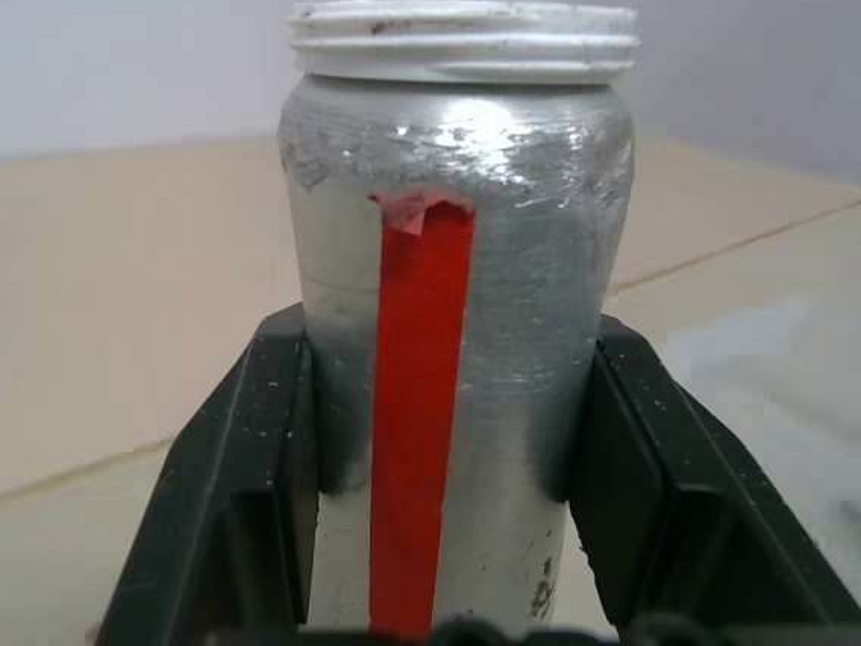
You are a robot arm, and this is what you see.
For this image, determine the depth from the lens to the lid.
The lid lies at roughly 6 cm from the camera.

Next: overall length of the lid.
The longest side of the lid is approximately 4 cm.

